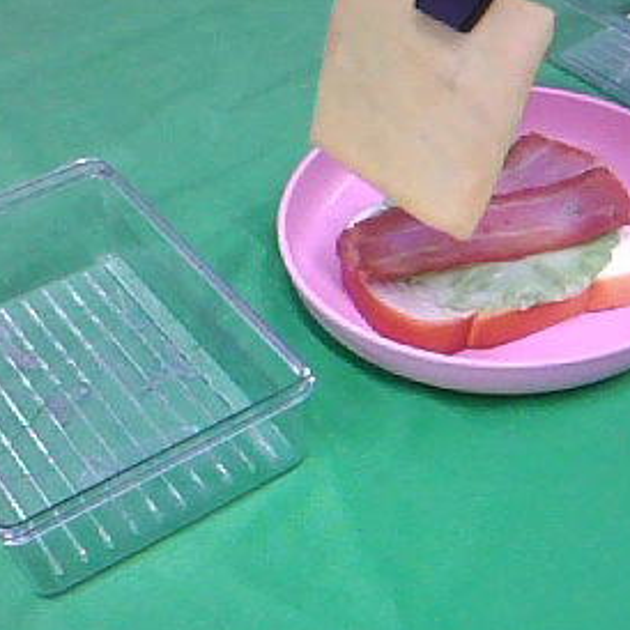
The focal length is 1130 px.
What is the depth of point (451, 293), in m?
0.502
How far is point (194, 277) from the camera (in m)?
0.495
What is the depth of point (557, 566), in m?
0.435
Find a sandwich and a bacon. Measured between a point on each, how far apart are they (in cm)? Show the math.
Sandwich: at (552, 254), depth ≈ 51.1 cm
Bacon: at (578, 208), depth ≈ 52.2 cm
Offset in the image plane ≈ 2.7 cm
Depth offset = 52.2 - 51.1 = 1.1 cm
Straight-line distance = √(offset in the image plane² + depth offset²) = √(2.7² + 1.1²) = 2.9 cm
